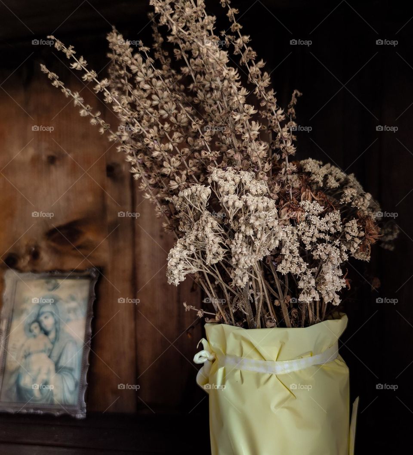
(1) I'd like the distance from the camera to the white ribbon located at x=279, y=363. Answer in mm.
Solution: 507 mm
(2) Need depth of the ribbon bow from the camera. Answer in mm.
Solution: 547 mm
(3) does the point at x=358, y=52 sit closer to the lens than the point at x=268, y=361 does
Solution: no
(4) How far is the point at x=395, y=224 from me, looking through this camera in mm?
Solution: 619 mm
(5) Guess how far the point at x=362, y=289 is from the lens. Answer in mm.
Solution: 638 mm
